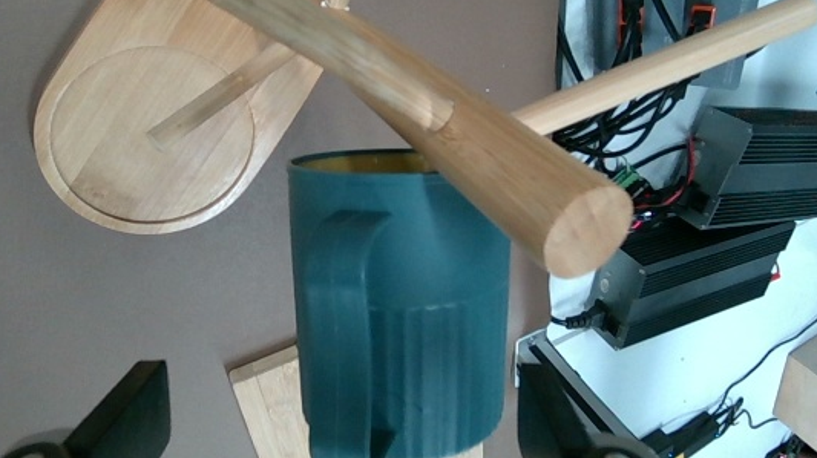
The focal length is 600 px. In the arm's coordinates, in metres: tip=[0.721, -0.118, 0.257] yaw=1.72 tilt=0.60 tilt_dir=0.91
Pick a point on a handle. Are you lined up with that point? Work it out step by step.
Handle: pixel (336, 339)
Spot straight below the gripper: (335, 384)
Offset right in the picture: about 0.003 m
Offset up in the picture: about 0.013 m
Picture right, in the arm's axes = (cos(yaw), sin(yaw)) = (cos(1.72), sin(1.72)) = (-0.149, 0.989)
Picture up, in the arm's axes = (-sin(yaw), cos(yaw)) = (-0.989, -0.149)
Move = offset right * picture right + offset up * picture up = 0.003 * (-0.149, 0.989) + 0.013 * (-0.989, -0.149) = (-0.013, 0.001) m
Goal = tip + move = (0.721, -0.118) + (-0.013, 0.001) = (0.708, -0.117) m
Distance to move = sqrt((-0.013)^2 + 0.001^2) = 0.013 m
Lined up (within 0.02 m)? 0.013 < 0.02, so yes
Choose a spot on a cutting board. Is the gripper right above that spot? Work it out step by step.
Cutting board: pixel (155, 43)
Spot straight below the gripper: (335, 384)
Offset right in the picture: about -0.013 m
Offset up in the picture: about 0.035 m
Picture right, in the arm's axes = (cos(yaw), sin(yaw)) = (cos(1.72), sin(1.72)) = (-0.149, 0.989)
Picture up, in the arm's axes = (-sin(yaw), cos(yaw)) = (-0.989, -0.149)
Move = offset right * picture right + offset up * picture up = -0.013 * (-0.149, 0.989) + 0.035 * (-0.989, -0.149) = (-0.033, -0.018) m
Goal = tip + move = (0.721, -0.118) + (-0.033, -0.018) = (0.688, -0.136) m
Distance to move = sqrt((-0.033)^2 + (-0.018)^2) = 0.038 m
Lined up (within 0.02 m)? 0.038 >= 0.02, so no
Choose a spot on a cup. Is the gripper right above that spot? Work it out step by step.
Cup: pixel (400, 265)
Spot straight below the gripper: (335, 384)
Offset right in the picture: about 0.026 m
Offset up in the picture: about 0.026 m
Picture right, in the arm's axes = (cos(yaw), sin(yaw)) = (cos(1.72), sin(1.72)) = (-0.149, 0.989)
Picture up, in the arm's axes = (-sin(yaw), cos(yaw)) = (-0.989, -0.149)
Move = offset right * picture right + offset up * picture up = 0.026 * (-0.149, 0.989) + 0.026 * (-0.989, -0.149) = (-0.030, 0.022) m
Goal = tip + move = (0.721, -0.118) + (-0.030, 0.022) = (0.691, -0.096) m
Distance to move = sqrt((-0.030)^2 + 0.022^2) = 0.037 m
Lined up (within 0.02 m)? 0.037 >= 0.02, so no
